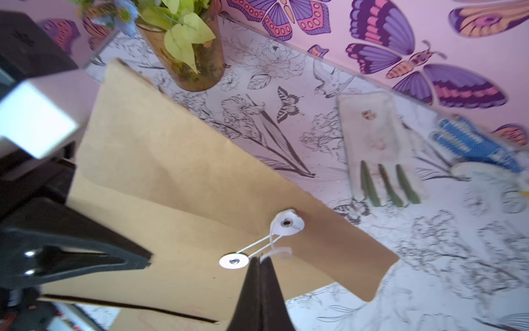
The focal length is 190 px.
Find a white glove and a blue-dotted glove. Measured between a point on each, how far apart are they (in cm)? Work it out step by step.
White glove: pixel (383, 175), depth ~ 39.8 cm
Blue-dotted glove: pixel (460, 136), depth ~ 41.4 cm
Difference in the image plane ~ 19.9 cm
Depth difference = 41.4 - 39.8 = 1.6 cm
Straight-line distance = sqrt(difference in the image plane**2 + depth difference**2) = sqrt(19.9**2 + 1.6**2) = 20.0 cm
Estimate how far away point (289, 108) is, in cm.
45.5
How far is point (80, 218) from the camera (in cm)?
11.4
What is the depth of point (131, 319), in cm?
34.0
